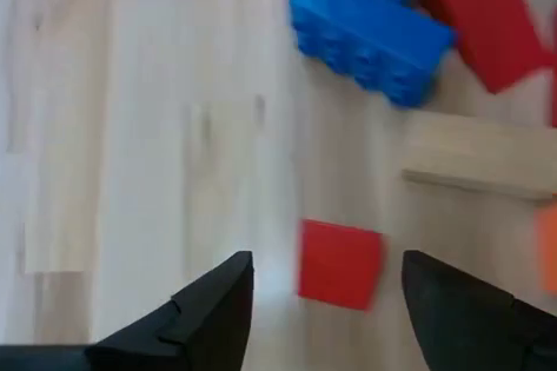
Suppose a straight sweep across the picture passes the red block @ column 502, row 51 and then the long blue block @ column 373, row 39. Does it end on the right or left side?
left
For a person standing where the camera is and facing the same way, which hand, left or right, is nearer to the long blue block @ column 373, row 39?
right
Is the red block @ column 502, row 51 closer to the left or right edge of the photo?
right
